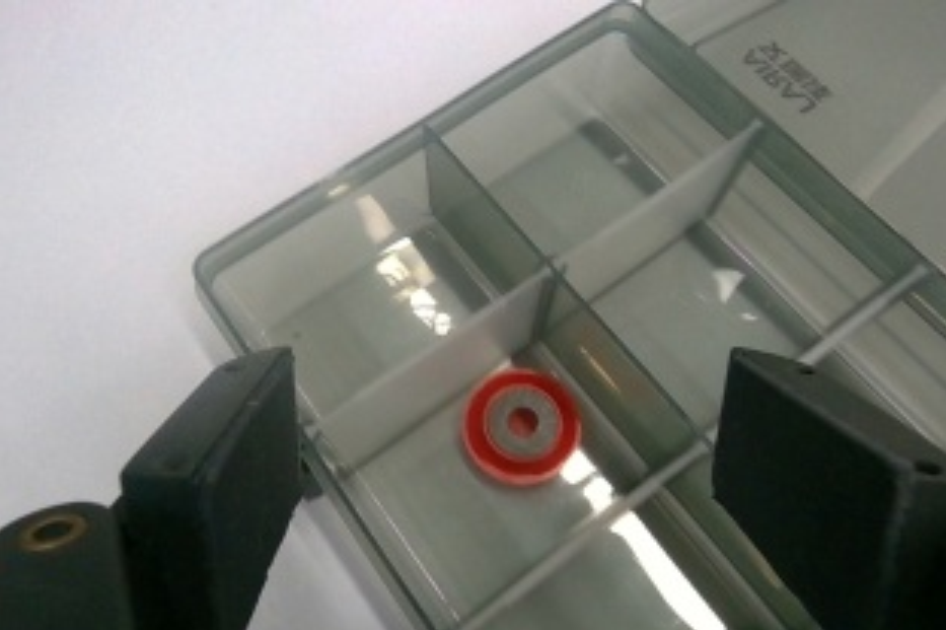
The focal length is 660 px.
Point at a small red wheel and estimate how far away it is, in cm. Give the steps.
Location: (521, 430)
Endpoints: (479, 467), (561, 386)
Size in the image = √((561 - 479)² + (467 - 386)²) = 115 px
Actual size ≈ 2.9 cm
Depth = focal length × actual size / size in the image = 660 × 2.9 / 115 = 16.6 cm
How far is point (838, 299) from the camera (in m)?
0.182
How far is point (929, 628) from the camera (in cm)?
7.0
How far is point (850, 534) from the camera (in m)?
0.073
